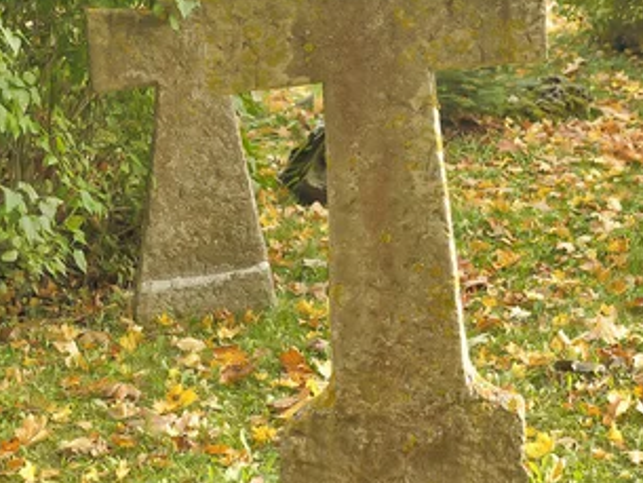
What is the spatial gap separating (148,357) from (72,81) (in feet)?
4.89

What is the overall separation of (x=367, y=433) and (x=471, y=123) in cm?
615

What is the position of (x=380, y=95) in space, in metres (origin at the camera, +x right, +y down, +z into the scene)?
(0.18, -0.43, 3.52)

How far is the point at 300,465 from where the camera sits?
3.76 m

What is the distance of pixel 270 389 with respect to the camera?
503 cm

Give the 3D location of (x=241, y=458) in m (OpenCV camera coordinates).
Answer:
(-0.28, 0.77, 4.27)

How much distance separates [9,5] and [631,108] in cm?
617

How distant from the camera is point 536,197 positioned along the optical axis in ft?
25.7

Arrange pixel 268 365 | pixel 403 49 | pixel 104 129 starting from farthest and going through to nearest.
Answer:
1. pixel 104 129
2. pixel 268 365
3. pixel 403 49

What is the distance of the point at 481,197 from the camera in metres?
7.90

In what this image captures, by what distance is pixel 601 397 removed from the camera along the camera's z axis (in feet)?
15.1

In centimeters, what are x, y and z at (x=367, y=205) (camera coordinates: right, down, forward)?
(14, -11, 359)

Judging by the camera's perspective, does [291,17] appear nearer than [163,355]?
Yes

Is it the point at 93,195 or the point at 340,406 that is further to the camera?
the point at 93,195

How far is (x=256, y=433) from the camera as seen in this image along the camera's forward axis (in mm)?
4475

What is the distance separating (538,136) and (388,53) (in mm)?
6066

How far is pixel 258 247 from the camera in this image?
20.0 feet

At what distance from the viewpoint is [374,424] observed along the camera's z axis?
373cm

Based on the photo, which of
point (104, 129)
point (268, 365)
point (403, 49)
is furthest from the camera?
point (104, 129)

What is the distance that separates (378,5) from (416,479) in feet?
4.84

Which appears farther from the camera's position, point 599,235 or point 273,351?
point 599,235

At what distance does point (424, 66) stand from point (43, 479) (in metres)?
1.95

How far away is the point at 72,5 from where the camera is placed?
19.6ft
